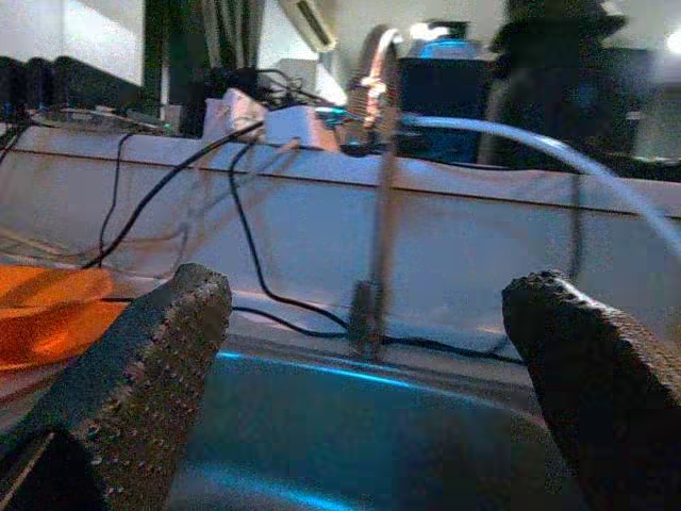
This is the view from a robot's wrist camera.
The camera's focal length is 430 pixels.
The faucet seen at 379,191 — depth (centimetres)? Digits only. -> 46.7
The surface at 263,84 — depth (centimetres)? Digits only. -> 58.1
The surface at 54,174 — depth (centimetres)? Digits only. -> 59.9
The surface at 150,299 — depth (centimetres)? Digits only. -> 7.7
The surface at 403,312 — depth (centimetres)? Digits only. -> 53.3
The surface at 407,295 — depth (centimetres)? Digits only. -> 52.7
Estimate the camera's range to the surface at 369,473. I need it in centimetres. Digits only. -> 44.3
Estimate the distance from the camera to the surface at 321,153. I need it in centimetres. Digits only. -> 49.4
